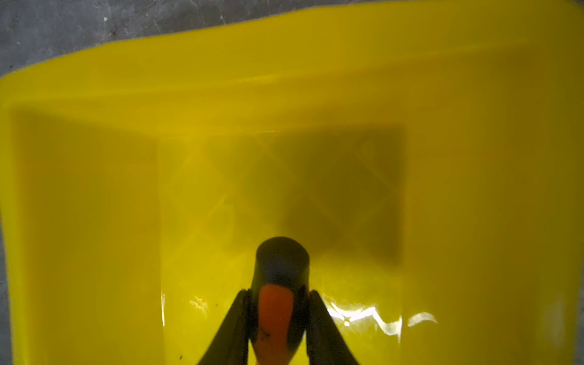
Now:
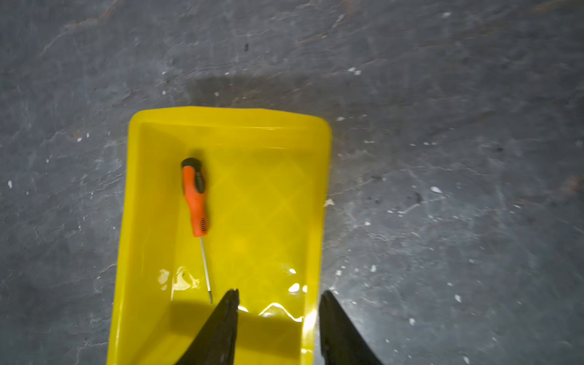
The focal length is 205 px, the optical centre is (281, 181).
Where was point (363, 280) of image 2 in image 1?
out of view
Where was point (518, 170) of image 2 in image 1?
out of view
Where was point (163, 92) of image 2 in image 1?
hidden
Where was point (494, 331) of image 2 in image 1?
out of view
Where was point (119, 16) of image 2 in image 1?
out of view
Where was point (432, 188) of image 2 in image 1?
out of view
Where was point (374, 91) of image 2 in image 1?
out of view
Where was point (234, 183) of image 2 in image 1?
[247, 204]
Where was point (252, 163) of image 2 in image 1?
[275, 164]
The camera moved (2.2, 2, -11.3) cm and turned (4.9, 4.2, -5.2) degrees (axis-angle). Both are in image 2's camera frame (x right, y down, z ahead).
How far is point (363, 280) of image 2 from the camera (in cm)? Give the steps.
Match in image 1: out of view, so can't triangulate
Estimated depth ≈ 22.2 cm
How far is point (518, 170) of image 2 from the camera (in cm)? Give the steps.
Match in image 1: out of view, so can't triangulate
Estimated depth ≈ 20.7 cm
